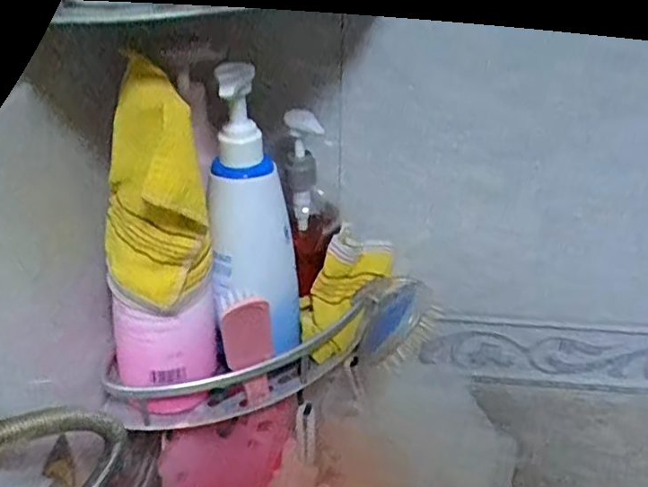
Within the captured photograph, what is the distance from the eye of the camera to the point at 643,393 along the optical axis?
2.027ft

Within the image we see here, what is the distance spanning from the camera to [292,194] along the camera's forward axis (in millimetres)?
514

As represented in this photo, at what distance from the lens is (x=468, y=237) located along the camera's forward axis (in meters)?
0.518

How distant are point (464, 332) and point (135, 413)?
1.000 feet

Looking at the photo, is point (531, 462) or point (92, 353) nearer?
point (92, 353)

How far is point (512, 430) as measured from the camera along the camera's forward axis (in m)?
0.670

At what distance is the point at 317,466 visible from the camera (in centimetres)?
51.0

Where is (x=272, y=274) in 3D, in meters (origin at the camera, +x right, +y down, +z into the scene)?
(-0.038, 0.023, 0.475)

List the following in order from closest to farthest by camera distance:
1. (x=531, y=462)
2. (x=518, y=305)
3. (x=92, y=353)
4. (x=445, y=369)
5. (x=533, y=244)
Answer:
1. (x=92, y=353)
2. (x=533, y=244)
3. (x=518, y=305)
4. (x=445, y=369)
5. (x=531, y=462)

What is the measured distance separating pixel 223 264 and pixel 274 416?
0.137 m

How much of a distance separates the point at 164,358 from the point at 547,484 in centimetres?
50.1

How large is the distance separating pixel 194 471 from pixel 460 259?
0.273 meters

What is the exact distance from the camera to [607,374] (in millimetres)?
612

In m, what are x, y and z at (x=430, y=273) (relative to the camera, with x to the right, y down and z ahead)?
(0.093, 0.026, 0.561)

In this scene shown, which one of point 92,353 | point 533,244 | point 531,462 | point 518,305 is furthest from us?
point 531,462

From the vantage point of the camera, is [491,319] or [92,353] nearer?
[92,353]

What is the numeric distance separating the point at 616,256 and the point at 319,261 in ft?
0.804

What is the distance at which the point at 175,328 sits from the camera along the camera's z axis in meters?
0.435

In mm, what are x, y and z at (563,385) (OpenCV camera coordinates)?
(234, 139, 627)

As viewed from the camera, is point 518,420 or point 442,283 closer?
point 442,283

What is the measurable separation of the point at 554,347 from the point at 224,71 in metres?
0.397

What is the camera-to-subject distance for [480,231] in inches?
20.05

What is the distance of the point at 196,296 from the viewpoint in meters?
0.440
